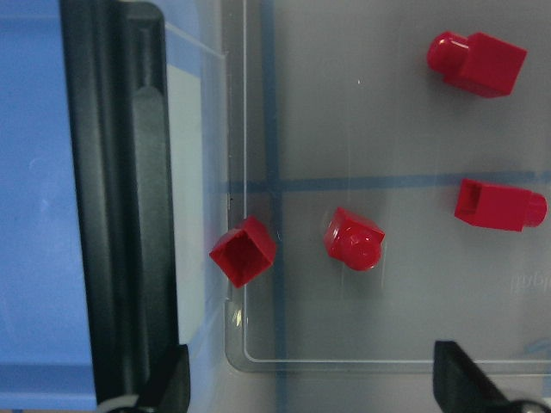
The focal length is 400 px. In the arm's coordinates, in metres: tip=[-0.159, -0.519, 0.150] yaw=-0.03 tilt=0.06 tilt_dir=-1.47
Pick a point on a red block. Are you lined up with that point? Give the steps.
Red block: at (479, 64)
Spot straight below the gripper: (292, 244)
Gap right in the image ≈ 0.125 m
Gap up in the image ≈ 0.131 m
Image right, in the arm's axes = (cos(yaw), sin(yaw)) = (cos(-0.03), sin(-0.03)) = (1.000, -0.030)
Image up, in the arm's axes = (-sin(yaw), cos(yaw)) = (0.030, 1.000)
Move = gap right * image right + gap up * image up = 0.125 * (1.000, -0.030) + 0.131 * (0.030, 1.000) = (0.129, 0.127) m
Goal = tip + move = (-0.159, -0.519) + (0.129, 0.127) = (-0.030, -0.392) m
Distance to move = sqrt(0.129^2 + 0.127^2) = 0.181 m
Lined up (within 0.02 m)? 0.181 >= 0.02, so no
